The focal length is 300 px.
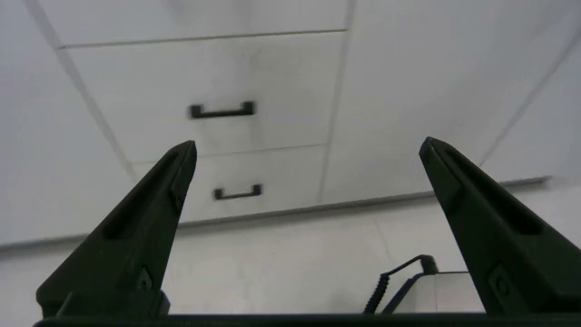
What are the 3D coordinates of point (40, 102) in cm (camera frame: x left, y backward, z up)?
(36.9, -44.1, 10.1)

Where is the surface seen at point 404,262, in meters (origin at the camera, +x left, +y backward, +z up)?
(-0.291, -0.764, -0.237)

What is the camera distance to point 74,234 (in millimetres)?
694

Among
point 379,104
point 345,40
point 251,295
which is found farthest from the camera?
point 251,295

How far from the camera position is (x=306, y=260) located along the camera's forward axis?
754 mm

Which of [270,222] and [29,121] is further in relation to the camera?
[270,222]

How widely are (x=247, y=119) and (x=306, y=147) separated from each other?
0.132 metres

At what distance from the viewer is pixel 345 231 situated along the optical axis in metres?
0.812

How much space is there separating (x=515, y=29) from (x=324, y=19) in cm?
31.4

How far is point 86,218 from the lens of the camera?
0.654m

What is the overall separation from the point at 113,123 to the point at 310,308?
21.77 inches

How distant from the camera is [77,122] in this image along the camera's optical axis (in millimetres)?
473

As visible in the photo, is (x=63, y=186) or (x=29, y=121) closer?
(x=29, y=121)

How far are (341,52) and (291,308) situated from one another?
1.810 ft

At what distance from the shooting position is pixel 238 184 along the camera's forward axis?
0.633 m

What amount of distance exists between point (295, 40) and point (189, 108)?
19.8 cm

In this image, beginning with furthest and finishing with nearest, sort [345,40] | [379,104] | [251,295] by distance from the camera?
[251,295] → [379,104] → [345,40]

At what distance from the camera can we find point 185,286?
70.2 centimetres

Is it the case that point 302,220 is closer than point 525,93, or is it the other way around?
point 525,93

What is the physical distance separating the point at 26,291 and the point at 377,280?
0.819 meters

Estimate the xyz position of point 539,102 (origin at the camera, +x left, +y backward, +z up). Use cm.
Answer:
(-50.4, -60.3, 13.7)

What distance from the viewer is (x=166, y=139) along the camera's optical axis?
0.522 metres

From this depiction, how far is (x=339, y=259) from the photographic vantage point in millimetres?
760
